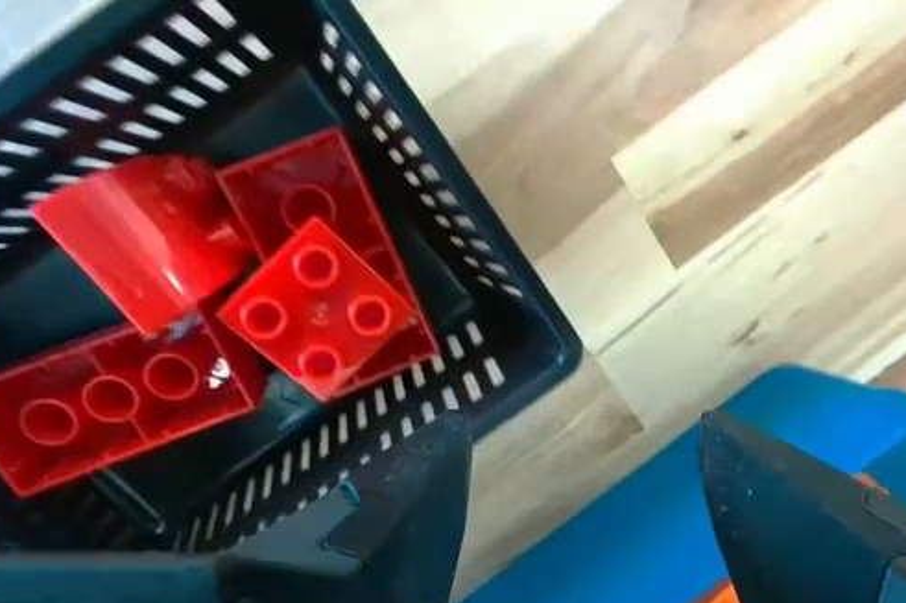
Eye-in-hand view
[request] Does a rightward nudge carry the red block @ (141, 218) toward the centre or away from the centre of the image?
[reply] toward the centre
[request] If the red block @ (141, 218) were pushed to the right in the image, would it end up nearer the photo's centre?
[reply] yes
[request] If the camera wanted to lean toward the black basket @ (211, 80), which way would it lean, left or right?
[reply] left
